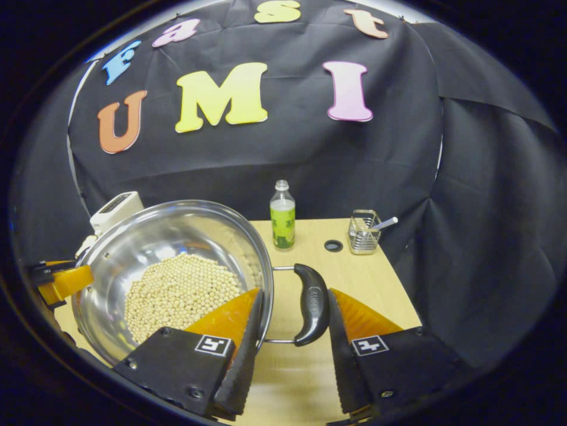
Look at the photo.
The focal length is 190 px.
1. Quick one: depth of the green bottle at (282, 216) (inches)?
The z-distance from the camera to the green bottle at (282, 216) is 18.0 in.
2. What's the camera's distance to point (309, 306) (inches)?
In this image, the depth of point (309, 306) is roughly 4.7 in.
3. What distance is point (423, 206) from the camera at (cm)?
Looking through the camera, point (423, 206) is about 77.1 cm away.
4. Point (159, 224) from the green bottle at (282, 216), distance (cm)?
A straight line from point (159, 224) to the green bottle at (282, 216) would be 28.2 cm long.
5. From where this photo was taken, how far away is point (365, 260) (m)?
The range from the camera to point (365, 260) is 0.473 m.
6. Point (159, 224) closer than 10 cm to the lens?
no
